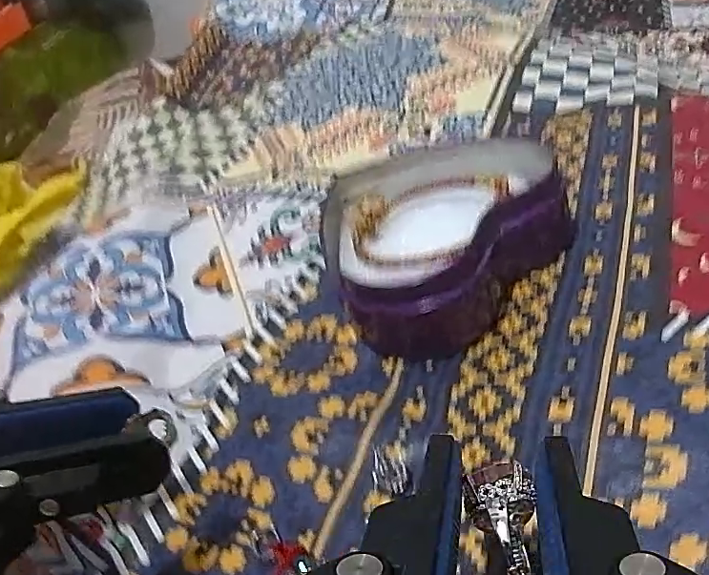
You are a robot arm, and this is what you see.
Operator: Which is nearest the camera out of the point at (397, 215) and the point at (190, 114)?
Robot: point at (397, 215)
Operator: Which is nearest the camera out of the point at (99, 53) and the point at (538, 288)?
Robot: point at (538, 288)
Operator: Which is nearest the camera out of the point at (507, 89) and the point at (520, 279)?
Robot: point at (520, 279)
Operator: How far does the point at (511, 51) lie from the point of view of this shot, in centimetres? A rough figure will do. Number only.
Robot: 37
